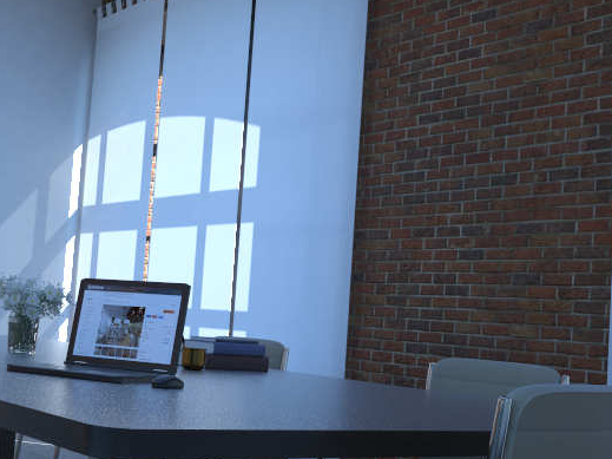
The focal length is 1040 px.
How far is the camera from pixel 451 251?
19.3ft

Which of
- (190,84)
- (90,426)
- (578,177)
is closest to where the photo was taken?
(90,426)

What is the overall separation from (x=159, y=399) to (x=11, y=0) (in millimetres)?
7622

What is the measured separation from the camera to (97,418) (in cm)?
176

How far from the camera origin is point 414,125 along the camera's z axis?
6.22 meters

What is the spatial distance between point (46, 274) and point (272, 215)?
3062mm

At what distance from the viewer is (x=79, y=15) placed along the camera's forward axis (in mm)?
9544

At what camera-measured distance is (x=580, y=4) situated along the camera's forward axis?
212 inches

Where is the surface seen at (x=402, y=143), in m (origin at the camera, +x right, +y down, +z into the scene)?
(0.57, -0.51, 6.28)

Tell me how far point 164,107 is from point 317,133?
6.69ft

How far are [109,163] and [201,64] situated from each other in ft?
5.06

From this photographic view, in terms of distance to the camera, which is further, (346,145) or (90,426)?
(346,145)

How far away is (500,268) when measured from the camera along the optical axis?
5.59 metres

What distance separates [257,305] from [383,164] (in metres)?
1.40

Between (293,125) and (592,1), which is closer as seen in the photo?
(592,1)

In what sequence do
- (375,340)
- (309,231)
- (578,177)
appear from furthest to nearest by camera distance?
(309,231), (375,340), (578,177)

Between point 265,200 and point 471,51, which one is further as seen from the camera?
point 265,200

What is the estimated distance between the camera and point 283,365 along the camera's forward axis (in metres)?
4.52

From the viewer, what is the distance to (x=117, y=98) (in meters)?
9.07

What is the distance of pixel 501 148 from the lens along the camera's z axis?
5.68 m

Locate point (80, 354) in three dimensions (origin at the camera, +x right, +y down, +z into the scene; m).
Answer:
(-0.67, 0.37, 3.07)

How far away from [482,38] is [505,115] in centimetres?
49

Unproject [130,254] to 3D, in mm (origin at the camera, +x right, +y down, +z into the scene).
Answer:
(-1459, 205, 8586)
